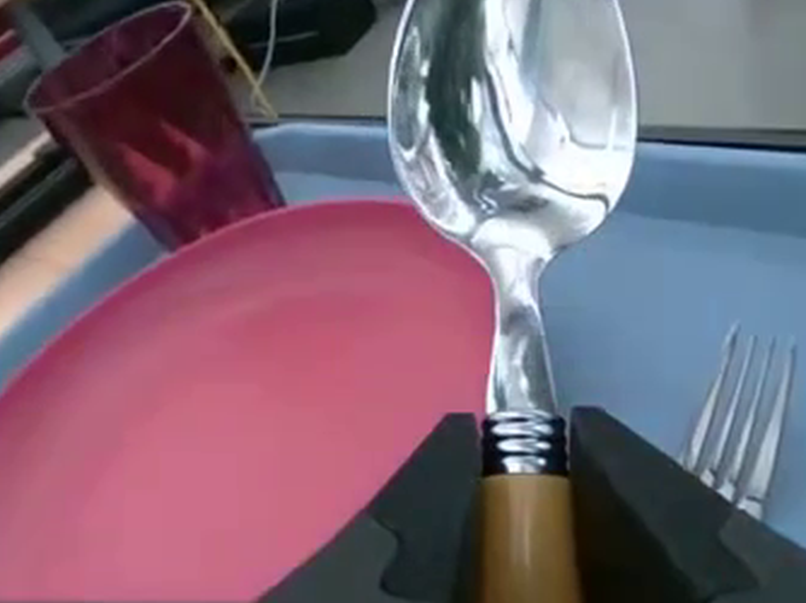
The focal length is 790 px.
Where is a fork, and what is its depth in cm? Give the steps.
Pixel: (729, 454)
Edges: (701, 410), (783, 431)
Size in pixels = sqrt((783 - 701)^2 + (431 - 410)^2) = 85 px
True size: about 2.3 cm
Distance from the camera = focal length * true size / size in pixels = 790 * 2.3 / 85 = 21.4 cm
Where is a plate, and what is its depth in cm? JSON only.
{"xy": [203, 428], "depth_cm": 31.4}
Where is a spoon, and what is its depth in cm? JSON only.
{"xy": [510, 68], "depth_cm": 12.0}
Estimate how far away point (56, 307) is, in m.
0.403
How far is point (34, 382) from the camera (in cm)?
33.6
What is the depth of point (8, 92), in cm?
360.0
